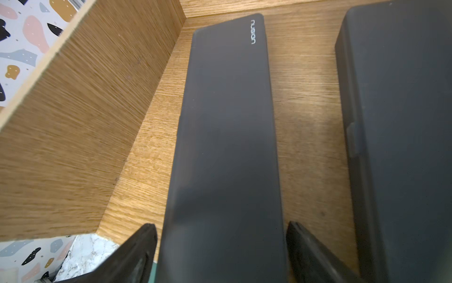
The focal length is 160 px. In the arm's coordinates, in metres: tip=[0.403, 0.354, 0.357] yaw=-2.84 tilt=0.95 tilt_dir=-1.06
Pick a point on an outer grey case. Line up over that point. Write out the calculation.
Outer grey case: pixel (223, 243)
Spot straight below the gripper: (223, 231)
Gap right in the image ≈ 0.004 m
Gap up in the image ≈ -0.004 m
Image right, in the arm's axes = (cos(yaw), sin(yaw)) = (cos(-2.84), sin(-2.84)) = (-0.955, -0.297)
Image up, in the arm's axes = (-sin(yaw), cos(yaw)) = (0.297, -0.955)
Move = gap right * image right + gap up * image up = 0.004 * (-0.955, -0.297) + (-0.004) * (0.297, -0.955) = (-0.005, 0.003) m
New position = tip + move = (0.403, 0.354) + (-0.005, 0.003) = (0.398, 0.357) m
Length of the move = sqrt((-0.005)^2 + 0.003^2) = 0.006 m
Lined up already (within 0.02 m)? 0.006 < 0.02, so yes
